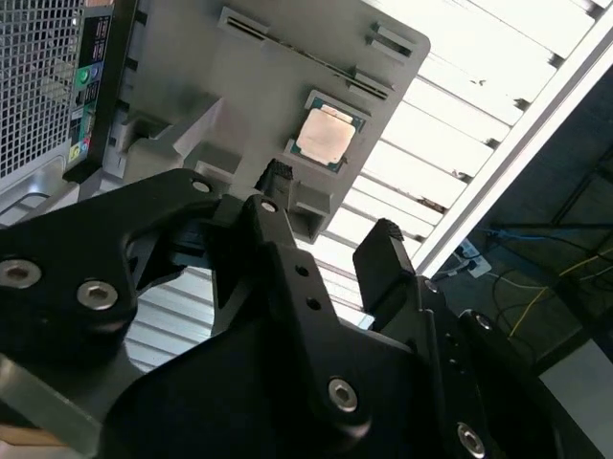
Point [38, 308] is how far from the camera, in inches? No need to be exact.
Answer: ~2 in
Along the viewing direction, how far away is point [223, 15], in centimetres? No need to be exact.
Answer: ~28 cm
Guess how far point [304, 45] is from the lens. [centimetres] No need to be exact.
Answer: ~30 cm
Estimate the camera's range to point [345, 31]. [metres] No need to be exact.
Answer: ~0.30 m
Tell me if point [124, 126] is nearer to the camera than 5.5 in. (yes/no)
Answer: no
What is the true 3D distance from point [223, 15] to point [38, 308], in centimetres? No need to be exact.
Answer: ~28 cm
